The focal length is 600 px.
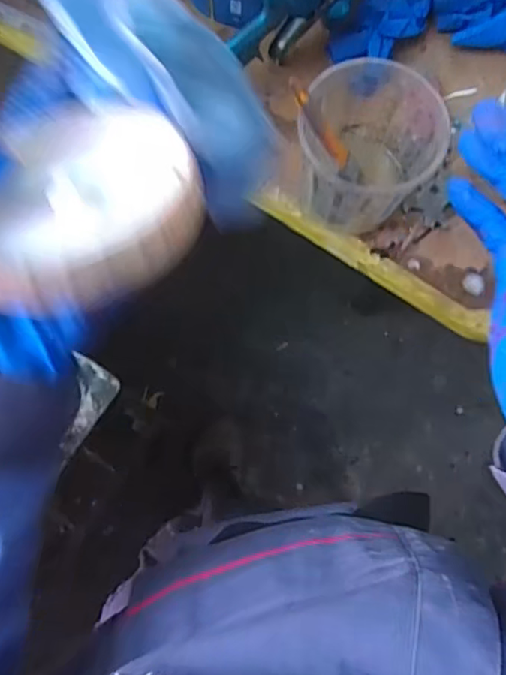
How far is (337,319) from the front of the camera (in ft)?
4.287

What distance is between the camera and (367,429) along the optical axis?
4.338 ft

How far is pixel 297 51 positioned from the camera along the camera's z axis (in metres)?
0.562

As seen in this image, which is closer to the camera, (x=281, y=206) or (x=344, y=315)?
(x=281, y=206)

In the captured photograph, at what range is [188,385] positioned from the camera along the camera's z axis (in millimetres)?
1238

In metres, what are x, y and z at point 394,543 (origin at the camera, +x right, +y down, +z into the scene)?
(0.075, 0.107, 0.325)

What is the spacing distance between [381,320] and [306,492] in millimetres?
396

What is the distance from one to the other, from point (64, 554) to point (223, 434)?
0.368 m

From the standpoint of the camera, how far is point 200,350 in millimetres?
1236

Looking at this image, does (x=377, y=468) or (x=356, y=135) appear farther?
(x=377, y=468)

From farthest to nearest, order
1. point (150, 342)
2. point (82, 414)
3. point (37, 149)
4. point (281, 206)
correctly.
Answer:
point (150, 342)
point (82, 414)
point (281, 206)
point (37, 149)

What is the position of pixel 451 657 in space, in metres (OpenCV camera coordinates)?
(0.084, 0.135, 0.267)

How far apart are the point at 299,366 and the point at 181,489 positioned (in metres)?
0.355

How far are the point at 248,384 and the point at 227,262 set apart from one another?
0.261 m

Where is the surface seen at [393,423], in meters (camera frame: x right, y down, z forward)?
(0.305, 0.185, 1.314)

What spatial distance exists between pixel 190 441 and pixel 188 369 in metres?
0.149

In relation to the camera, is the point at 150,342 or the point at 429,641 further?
the point at 150,342

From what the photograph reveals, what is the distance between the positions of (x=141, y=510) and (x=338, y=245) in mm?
870

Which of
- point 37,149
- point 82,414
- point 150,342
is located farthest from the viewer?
point 150,342

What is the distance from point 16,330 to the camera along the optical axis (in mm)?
253

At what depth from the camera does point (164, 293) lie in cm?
120.4

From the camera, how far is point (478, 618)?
278mm

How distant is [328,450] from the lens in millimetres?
1278
